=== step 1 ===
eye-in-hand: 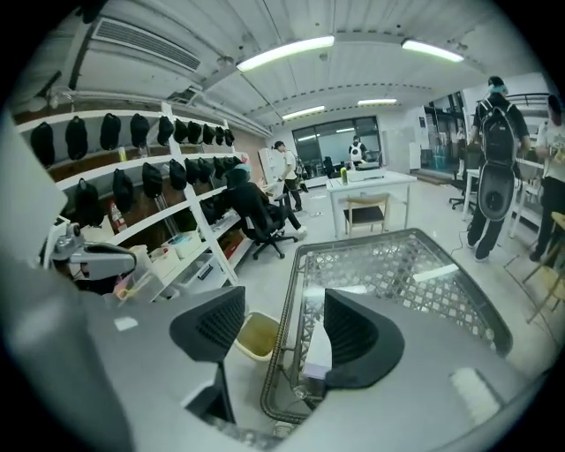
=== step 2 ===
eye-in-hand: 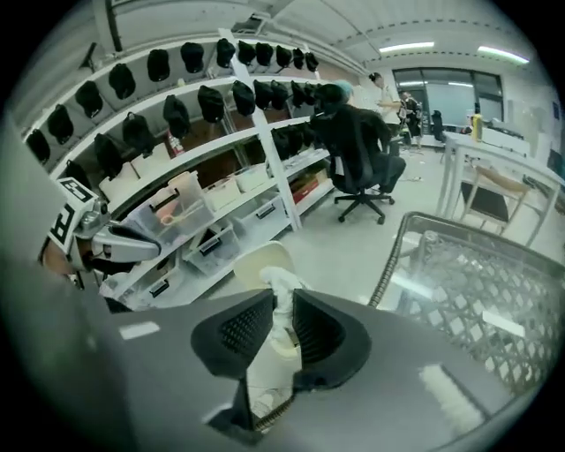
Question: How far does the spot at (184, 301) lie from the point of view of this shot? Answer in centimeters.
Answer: The spot at (184, 301) sits about 79.9 centimeters away.

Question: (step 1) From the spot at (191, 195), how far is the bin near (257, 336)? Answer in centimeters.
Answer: About 121.7 centimeters apart.

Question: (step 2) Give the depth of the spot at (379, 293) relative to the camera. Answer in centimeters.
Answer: Looks like 16.1 centimeters.

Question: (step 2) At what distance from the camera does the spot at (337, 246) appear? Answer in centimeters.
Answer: That's 105.8 centimeters.

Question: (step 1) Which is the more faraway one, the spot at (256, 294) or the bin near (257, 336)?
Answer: The spot at (256, 294), it's more distant.

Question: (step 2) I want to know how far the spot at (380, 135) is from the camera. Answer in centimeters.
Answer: 67.7 centimeters.

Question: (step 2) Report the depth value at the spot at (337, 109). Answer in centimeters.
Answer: Estimated at 68.9 centimeters.

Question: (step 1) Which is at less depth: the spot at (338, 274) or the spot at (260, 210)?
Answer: Going with the spot at (338, 274).

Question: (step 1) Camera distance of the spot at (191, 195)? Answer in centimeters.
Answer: Looks like 103.5 centimeters.

